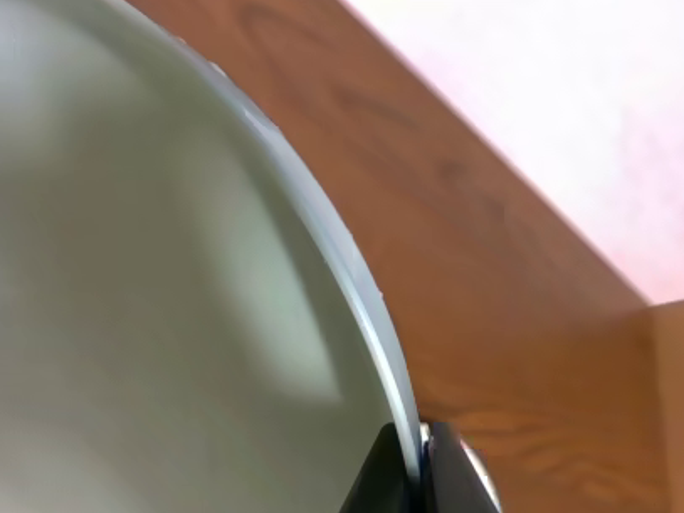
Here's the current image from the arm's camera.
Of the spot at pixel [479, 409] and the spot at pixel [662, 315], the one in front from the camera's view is the spot at pixel [479, 409].
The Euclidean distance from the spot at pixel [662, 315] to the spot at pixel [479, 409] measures 0.561 m.
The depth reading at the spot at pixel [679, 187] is 0.634 m.
